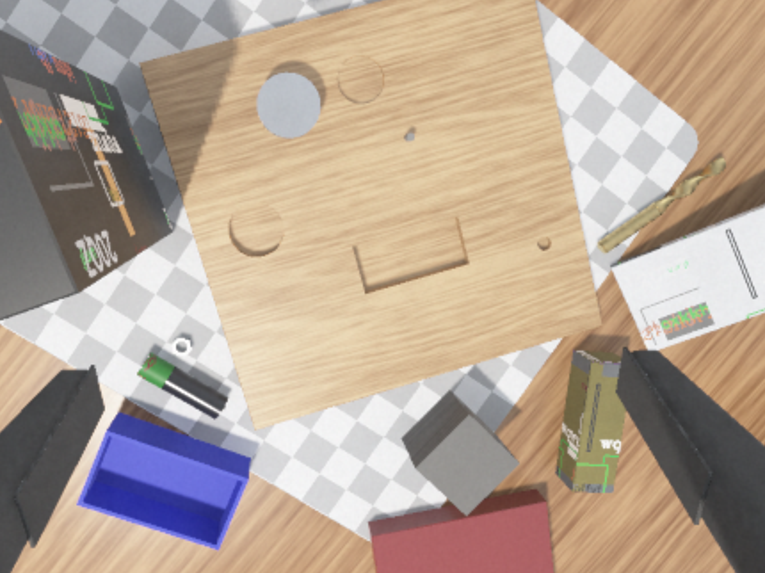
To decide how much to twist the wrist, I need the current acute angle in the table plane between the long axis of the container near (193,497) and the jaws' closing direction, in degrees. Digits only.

25

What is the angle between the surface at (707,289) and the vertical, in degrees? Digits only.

69

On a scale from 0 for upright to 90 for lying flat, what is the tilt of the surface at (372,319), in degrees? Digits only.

90

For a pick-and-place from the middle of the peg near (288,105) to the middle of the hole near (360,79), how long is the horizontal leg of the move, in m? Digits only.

0.04

